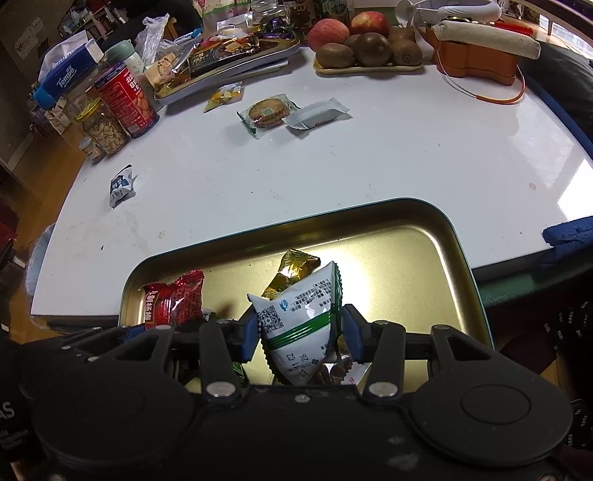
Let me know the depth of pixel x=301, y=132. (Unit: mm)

338 millimetres

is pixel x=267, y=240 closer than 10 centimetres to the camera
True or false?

False

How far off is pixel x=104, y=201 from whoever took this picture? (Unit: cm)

38 centimetres

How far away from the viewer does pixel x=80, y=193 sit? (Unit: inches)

17 inches

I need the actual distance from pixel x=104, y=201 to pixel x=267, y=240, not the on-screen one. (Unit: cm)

35 centimetres

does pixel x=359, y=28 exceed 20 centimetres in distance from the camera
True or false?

True

